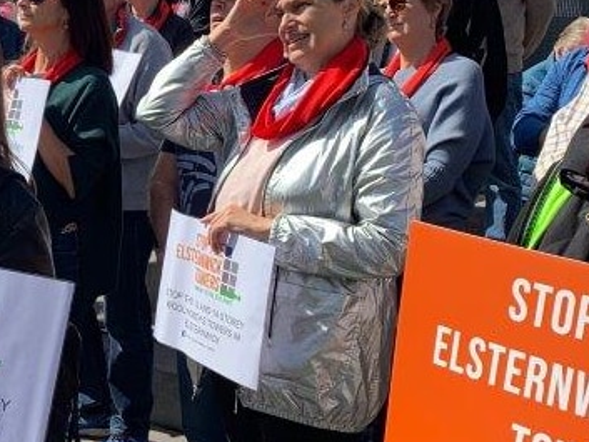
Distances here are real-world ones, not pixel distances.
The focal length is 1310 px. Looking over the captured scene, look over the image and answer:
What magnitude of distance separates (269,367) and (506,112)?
357cm

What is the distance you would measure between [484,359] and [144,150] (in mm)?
3862

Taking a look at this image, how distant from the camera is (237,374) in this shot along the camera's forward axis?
3.24 m

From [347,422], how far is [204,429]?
1.27 metres

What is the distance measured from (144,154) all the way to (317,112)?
7.89 ft

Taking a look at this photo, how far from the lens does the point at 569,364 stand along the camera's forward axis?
1.76 m

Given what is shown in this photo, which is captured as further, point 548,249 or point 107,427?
point 107,427

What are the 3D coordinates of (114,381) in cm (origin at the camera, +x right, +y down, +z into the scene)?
(-79, 70, 568)

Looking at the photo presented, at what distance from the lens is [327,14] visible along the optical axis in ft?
11.2

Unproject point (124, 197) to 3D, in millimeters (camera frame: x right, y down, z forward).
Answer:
(-744, -103, 5692)

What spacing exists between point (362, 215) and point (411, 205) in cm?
13

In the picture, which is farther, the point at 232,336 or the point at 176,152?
the point at 176,152

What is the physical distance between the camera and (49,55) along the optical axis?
187 inches

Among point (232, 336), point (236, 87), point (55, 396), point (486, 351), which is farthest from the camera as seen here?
point (236, 87)

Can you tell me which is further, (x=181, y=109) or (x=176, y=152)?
(x=176, y=152)

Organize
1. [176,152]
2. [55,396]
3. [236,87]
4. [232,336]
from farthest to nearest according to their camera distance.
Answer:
[176,152], [236,87], [232,336], [55,396]

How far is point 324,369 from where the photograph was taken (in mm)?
3245

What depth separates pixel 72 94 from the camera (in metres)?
4.62

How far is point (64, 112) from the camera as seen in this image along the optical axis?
15.2 feet

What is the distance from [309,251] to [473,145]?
119 centimetres

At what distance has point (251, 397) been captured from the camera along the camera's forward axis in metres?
3.34

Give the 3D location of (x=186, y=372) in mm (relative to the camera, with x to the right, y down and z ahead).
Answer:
(-403, 566, 4839)

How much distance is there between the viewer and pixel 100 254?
16.0ft
